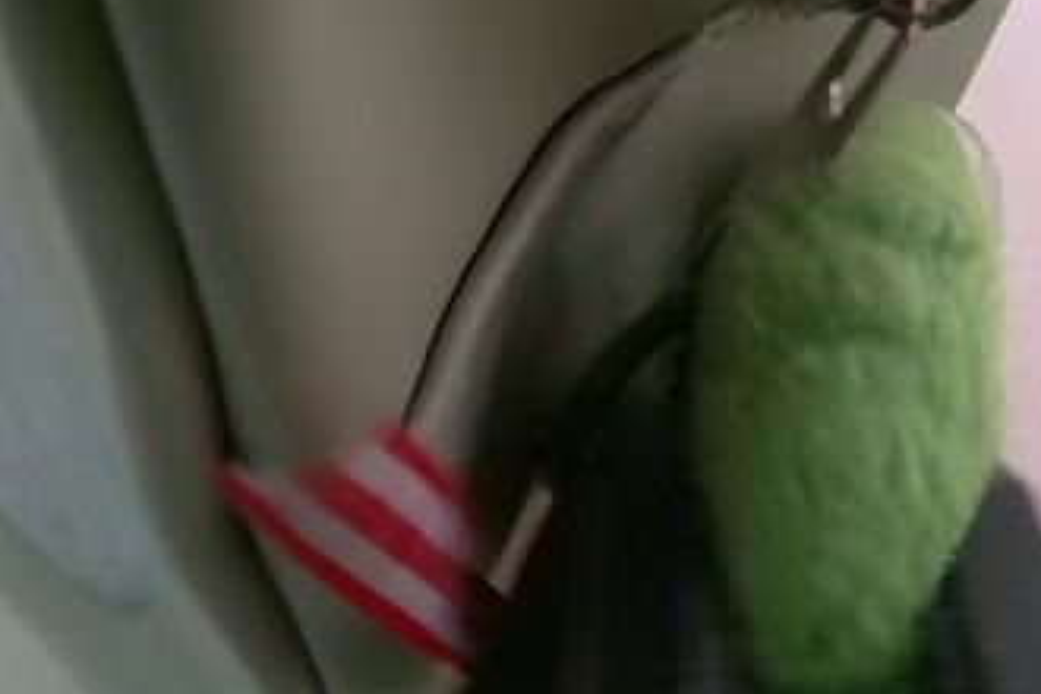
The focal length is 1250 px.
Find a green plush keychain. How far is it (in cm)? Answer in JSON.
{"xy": [846, 376], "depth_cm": 6.9}
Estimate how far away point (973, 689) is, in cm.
6.2
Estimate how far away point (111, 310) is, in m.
0.059
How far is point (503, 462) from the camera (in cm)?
7.4
